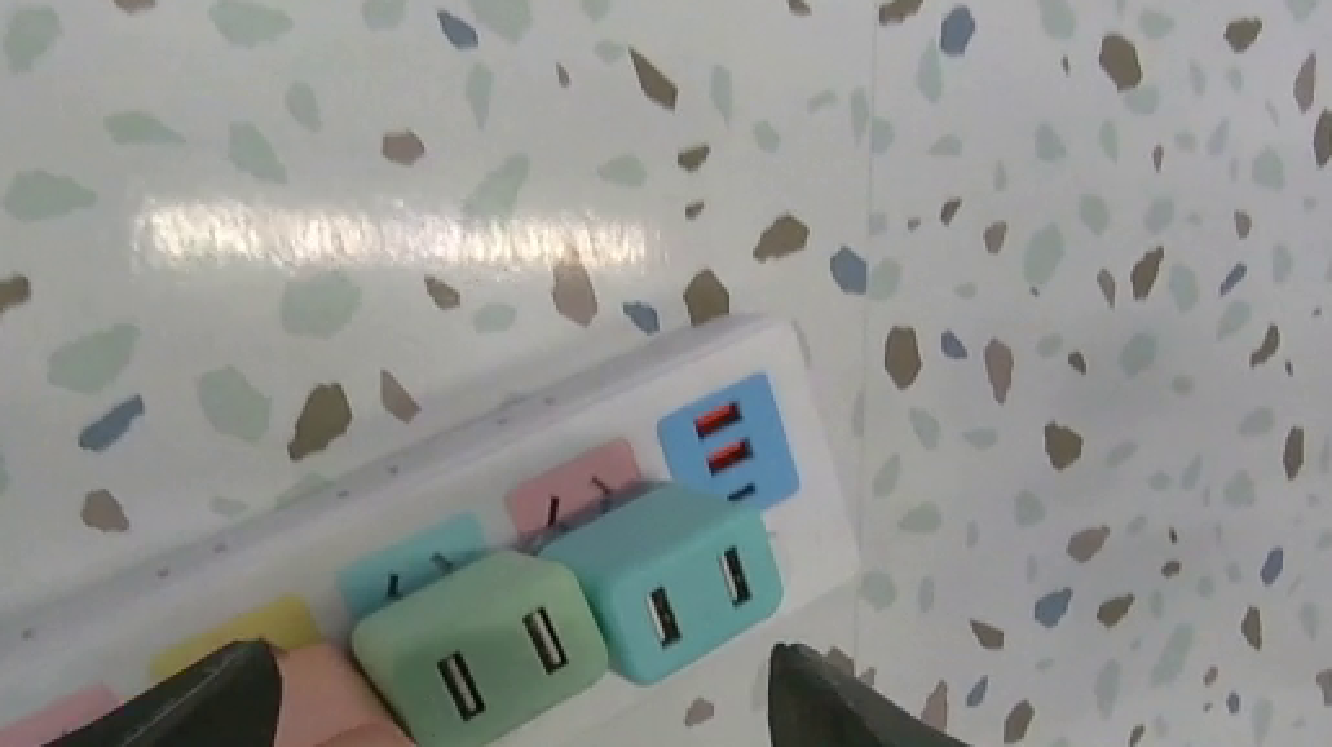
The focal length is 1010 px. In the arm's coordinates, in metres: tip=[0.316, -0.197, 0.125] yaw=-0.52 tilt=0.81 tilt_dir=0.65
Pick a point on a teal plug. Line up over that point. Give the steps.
Teal plug: pixel (676, 567)
Spot straight below the gripper: (439, 604)
Offset right in the image ~ 0.045 m
Offset up in the image ~ 0.005 m
Image right, in the arm's axes = (cos(yaw), sin(yaw)) = (cos(-0.52), sin(-0.52)) = (0.868, -0.497)
Image up, in the arm's axes = (-sin(yaw), cos(yaw)) = (0.497, 0.868)
Move = offset right * image right + offset up * image up = 0.045 * (0.868, -0.497) + 0.005 * (0.497, 0.868) = (0.042, -0.018) m
Target = tip + move = (0.316, -0.197) + (0.042, -0.018) = (0.358, -0.215) m
Distance to move = sqrt(0.042**2 + (-0.018)**2) = 0.046 m
Lined up to begin with (within 0.02 m)? 0.046 >= 0.02, so no
